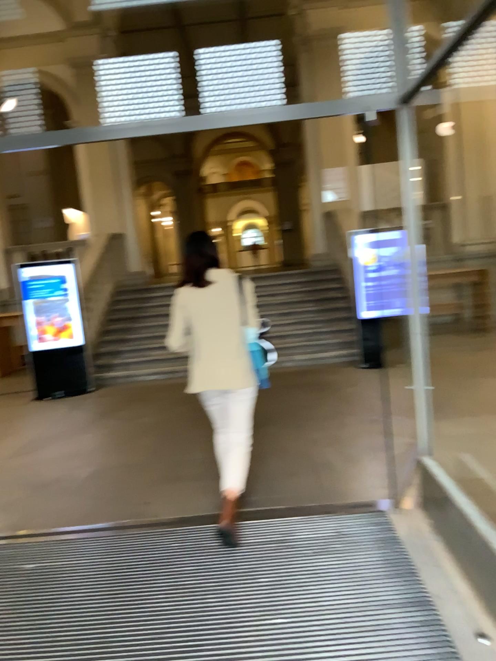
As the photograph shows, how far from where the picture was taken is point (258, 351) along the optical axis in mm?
3166

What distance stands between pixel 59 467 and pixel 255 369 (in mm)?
2234

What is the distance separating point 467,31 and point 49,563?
323 cm

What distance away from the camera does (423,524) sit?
2.97 m

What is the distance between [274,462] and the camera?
4.17m

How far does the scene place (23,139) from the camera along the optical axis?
317 cm

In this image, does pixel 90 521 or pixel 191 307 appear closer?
pixel 191 307

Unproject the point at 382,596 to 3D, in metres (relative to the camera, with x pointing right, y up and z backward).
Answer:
(0.59, -1.18, -2.44)

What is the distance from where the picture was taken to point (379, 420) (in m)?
4.90

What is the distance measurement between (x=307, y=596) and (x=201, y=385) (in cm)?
121

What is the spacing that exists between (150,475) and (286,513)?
1.28 meters

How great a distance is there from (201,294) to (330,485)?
5.11 feet

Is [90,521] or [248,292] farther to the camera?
[90,521]

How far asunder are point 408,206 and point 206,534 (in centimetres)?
221

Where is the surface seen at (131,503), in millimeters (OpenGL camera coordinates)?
(-781, -1166, -3682)

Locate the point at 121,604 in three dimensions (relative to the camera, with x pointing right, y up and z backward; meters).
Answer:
(-0.59, -1.28, -2.58)

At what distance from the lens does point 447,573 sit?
2.52 metres

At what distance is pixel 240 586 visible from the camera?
2.62 meters

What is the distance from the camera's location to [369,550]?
111 inches

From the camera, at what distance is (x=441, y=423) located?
14.6 ft
